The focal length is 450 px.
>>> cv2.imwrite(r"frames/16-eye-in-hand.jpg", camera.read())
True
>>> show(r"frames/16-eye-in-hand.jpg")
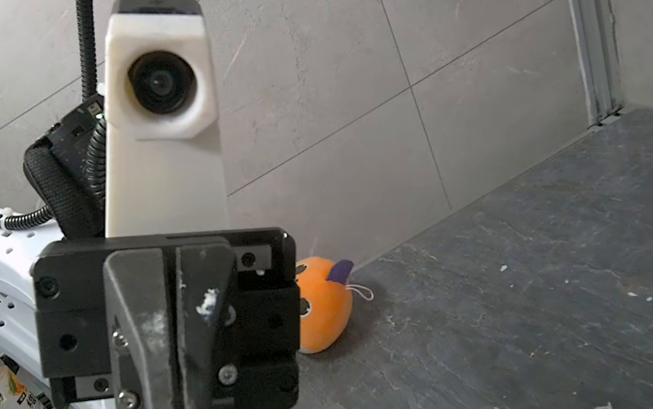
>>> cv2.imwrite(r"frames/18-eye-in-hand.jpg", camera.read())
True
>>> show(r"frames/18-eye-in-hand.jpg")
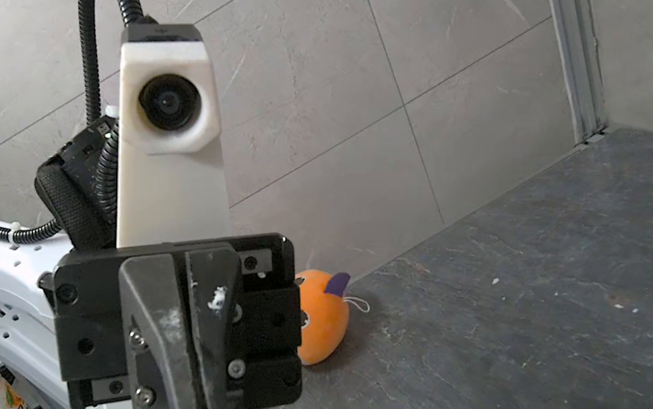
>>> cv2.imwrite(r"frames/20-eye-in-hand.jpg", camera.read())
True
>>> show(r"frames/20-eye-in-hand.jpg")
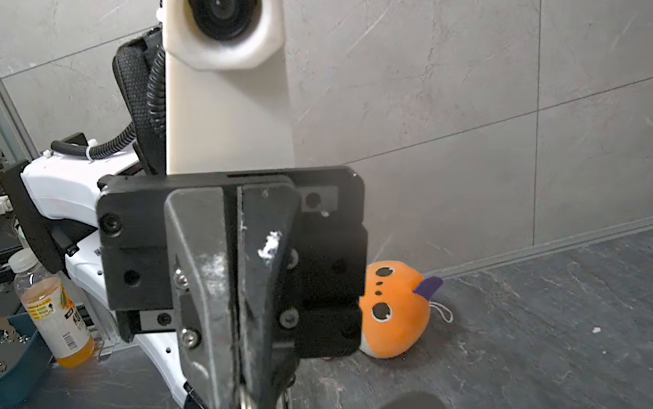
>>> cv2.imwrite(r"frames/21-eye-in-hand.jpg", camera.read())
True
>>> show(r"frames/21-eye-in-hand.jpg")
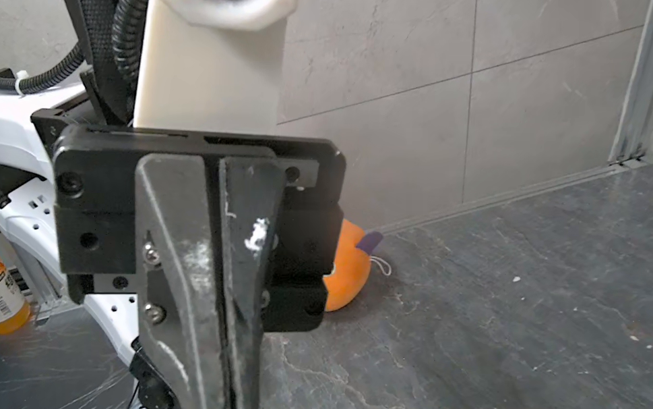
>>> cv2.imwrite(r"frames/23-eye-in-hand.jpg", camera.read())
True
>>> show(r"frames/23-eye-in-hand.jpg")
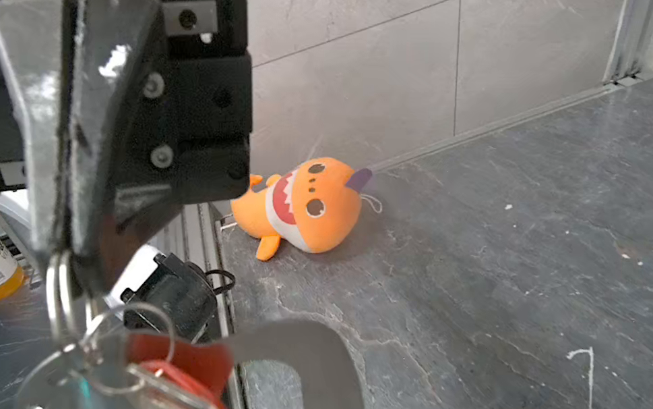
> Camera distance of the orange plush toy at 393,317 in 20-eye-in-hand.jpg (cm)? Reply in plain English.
The depth is 56cm.
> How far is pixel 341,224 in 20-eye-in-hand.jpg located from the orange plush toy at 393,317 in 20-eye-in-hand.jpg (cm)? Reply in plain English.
It comes to 41cm.
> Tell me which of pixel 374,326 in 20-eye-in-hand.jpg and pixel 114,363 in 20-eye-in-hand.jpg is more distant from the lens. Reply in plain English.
My answer is pixel 114,363 in 20-eye-in-hand.jpg.
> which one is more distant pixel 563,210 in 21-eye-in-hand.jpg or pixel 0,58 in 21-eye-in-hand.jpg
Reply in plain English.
Pixel 563,210 in 21-eye-in-hand.jpg is the more distant one.
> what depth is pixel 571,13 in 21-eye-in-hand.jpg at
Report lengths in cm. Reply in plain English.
Looks like 76cm.
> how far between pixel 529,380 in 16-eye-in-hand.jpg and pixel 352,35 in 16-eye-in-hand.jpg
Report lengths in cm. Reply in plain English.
I'd say 49cm.
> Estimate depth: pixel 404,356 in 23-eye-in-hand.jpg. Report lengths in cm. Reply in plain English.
49cm or so.
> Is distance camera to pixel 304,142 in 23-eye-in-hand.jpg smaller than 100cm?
Yes.
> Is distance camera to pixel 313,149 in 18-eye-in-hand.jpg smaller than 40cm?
No.
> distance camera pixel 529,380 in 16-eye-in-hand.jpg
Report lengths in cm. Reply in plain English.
Estimated at 47cm.
